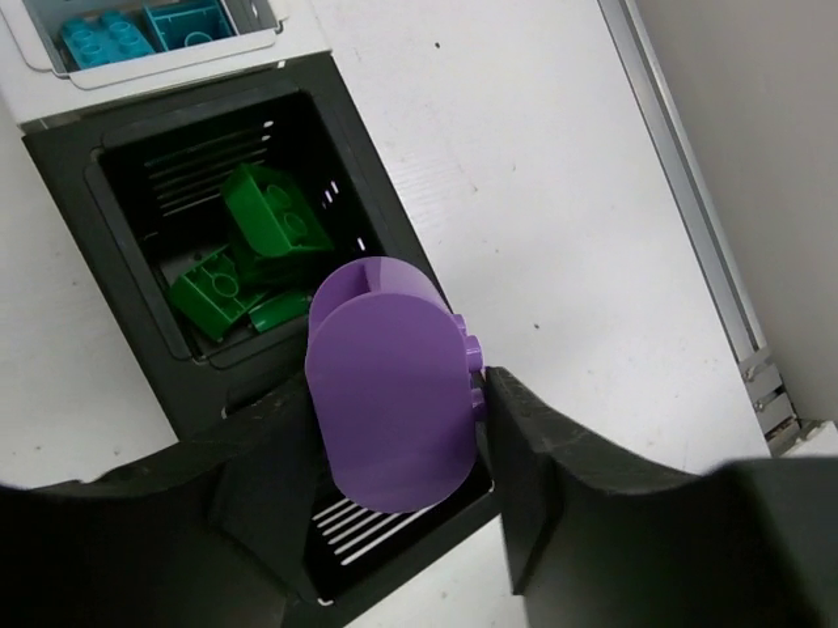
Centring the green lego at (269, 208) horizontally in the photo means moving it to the right.
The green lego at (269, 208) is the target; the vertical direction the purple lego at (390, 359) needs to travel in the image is up.
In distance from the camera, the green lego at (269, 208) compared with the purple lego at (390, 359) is farther.
